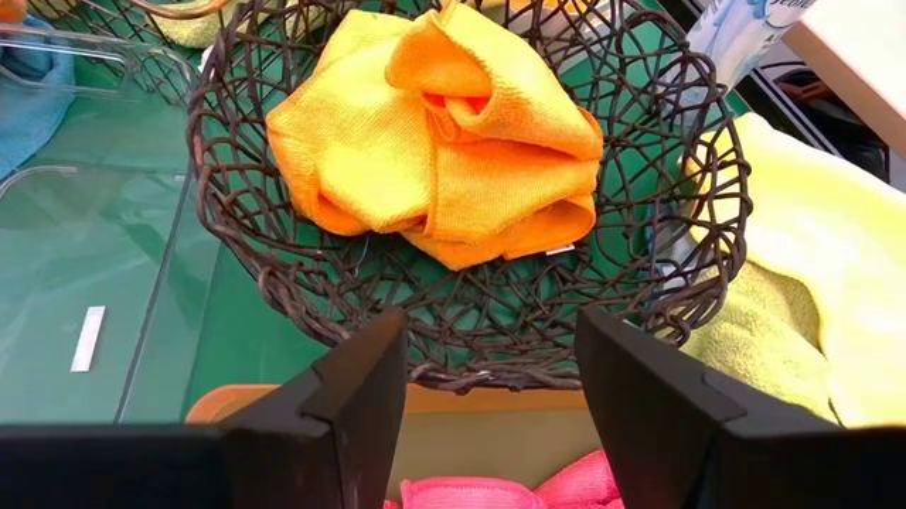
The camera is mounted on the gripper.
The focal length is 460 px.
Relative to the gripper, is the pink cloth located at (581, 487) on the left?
nope

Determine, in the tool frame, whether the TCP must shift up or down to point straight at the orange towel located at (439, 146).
up

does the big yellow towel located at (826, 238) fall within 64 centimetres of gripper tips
yep

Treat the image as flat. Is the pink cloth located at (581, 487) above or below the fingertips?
below

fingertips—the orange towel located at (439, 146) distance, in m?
0.171 metres

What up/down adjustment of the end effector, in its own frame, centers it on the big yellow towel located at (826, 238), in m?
0.052 metres down

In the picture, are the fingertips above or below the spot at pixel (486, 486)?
above

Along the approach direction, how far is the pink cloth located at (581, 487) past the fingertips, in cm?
10.8 centimetres

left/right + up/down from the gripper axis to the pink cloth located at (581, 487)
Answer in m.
0.066 metres right, 0.168 metres down

